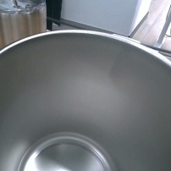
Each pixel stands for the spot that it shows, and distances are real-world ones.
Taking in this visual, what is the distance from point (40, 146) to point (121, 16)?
5.948 feet

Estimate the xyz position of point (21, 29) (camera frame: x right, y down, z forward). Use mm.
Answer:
(-92, -81, 256)

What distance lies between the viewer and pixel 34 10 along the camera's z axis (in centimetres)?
25.3

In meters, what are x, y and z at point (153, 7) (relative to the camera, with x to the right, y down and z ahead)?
(0.920, -1.075, 2.699)

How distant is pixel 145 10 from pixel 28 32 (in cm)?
210.1

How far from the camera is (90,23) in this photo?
194.1 cm

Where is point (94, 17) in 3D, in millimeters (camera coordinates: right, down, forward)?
(81, -682, 1888)

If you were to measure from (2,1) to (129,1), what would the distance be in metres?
1.59

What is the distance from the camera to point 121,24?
1807 mm

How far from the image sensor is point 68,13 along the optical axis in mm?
1985

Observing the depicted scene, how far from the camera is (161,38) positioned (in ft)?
5.91

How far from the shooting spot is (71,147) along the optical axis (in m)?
0.12

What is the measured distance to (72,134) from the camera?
0.417ft

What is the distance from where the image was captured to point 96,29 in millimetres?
1940

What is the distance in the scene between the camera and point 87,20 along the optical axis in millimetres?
1940
